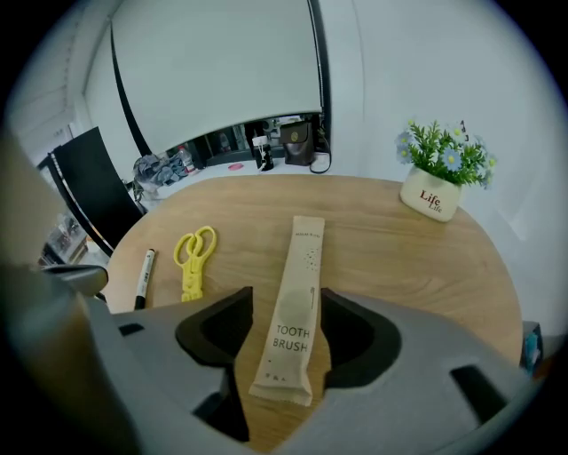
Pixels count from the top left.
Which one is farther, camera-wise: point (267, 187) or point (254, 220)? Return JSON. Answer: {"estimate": "point (267, 187)"}
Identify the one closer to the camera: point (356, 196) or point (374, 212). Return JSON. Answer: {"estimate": "point (374, 212)"}
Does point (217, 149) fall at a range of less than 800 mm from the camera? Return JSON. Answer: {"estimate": false}
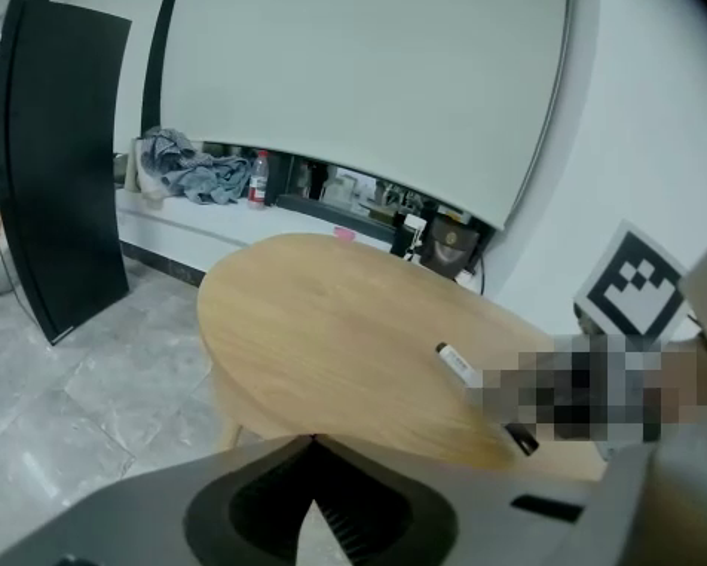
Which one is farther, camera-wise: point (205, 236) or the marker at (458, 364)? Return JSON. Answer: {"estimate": "point (205, 236)"}
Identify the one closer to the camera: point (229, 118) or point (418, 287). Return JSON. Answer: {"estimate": "point (418, 287)"}
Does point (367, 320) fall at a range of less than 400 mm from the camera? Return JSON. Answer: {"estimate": true}
